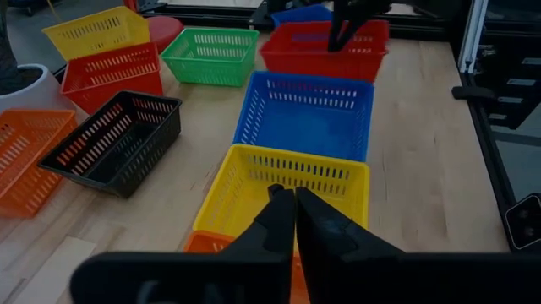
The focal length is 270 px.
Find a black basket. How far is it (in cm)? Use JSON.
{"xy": [107, 155], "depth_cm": 40.0}
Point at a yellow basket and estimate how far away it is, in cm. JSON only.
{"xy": [110, 29], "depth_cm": 52.8}
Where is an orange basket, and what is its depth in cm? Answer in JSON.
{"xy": [35, 130], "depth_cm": 41.2}
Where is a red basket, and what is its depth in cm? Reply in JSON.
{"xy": [307, 40], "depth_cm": 50.8}
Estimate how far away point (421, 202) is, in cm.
32.9
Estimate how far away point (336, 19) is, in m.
0.308
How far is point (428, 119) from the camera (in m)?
0.432
